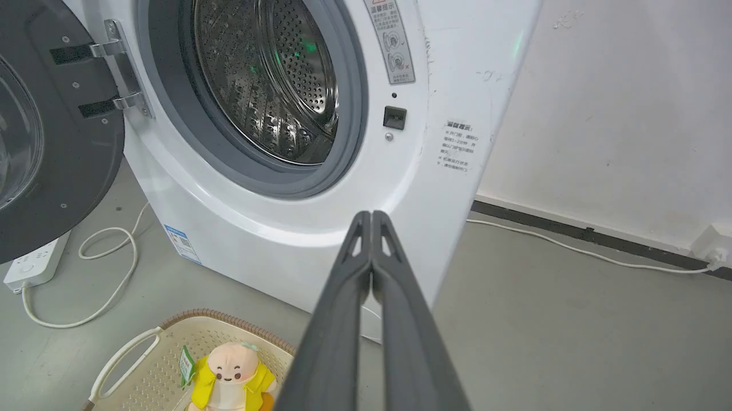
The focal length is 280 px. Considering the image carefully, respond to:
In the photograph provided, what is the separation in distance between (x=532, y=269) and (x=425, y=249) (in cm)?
56.4

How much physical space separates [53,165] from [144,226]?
53.2cm

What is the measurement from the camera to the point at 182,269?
74.3cm

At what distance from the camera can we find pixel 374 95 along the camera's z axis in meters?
0.302

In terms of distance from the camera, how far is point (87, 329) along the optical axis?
603mm

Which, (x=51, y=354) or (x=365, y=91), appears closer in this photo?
(x=365, y=91)

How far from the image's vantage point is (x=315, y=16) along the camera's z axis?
0.902ft

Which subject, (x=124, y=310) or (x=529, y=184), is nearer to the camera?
(x=124, y=310)

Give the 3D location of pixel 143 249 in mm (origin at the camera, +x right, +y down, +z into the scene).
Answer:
(-637, 74, 797)

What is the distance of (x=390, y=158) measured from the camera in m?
0.334

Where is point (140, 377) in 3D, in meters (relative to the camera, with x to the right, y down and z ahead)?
(-0.342, 0.233, 0.415)

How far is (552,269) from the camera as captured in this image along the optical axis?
774mm

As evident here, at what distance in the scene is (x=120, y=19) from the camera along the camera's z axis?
0.368 m

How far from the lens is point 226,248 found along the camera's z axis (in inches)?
22.73

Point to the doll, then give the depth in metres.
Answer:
(231, 374), 0.411 metres

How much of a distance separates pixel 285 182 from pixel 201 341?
29.3 cm

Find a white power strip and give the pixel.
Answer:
[31,262]

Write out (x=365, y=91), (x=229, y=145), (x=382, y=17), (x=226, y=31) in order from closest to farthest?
(x=382, y=17) → (x=365, y=91) → (x=226, y=31) → (x=229, y=145)

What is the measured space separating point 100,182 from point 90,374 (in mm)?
384
